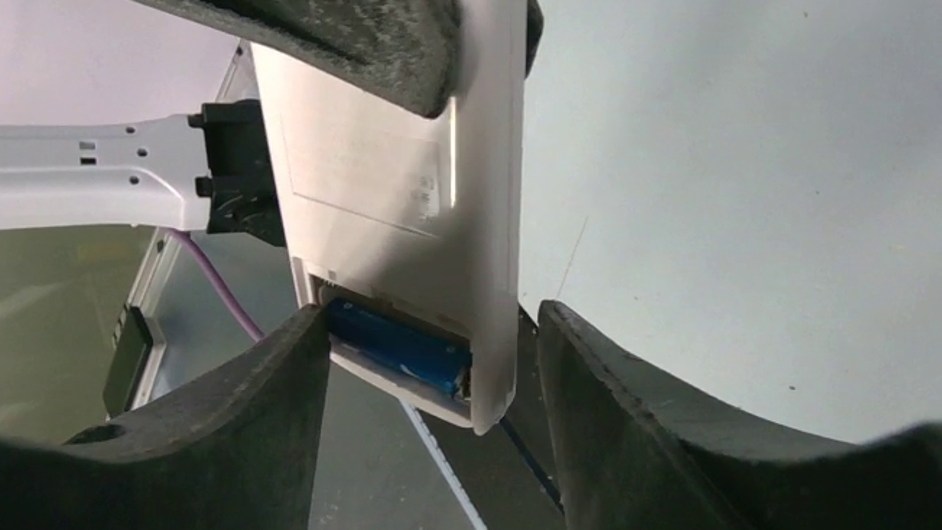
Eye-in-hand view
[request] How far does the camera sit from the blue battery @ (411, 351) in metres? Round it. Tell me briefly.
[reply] The depth is 0.12m.
